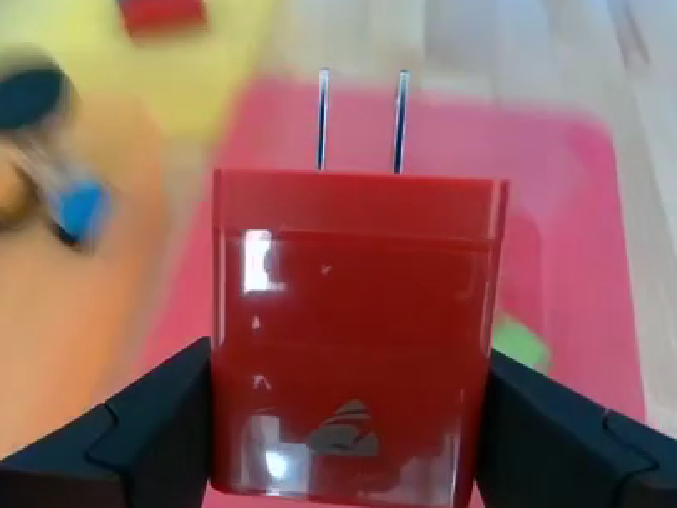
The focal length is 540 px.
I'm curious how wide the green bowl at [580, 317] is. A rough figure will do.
This image doesn't seem to have a green bowl in it.
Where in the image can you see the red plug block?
[350, 338]
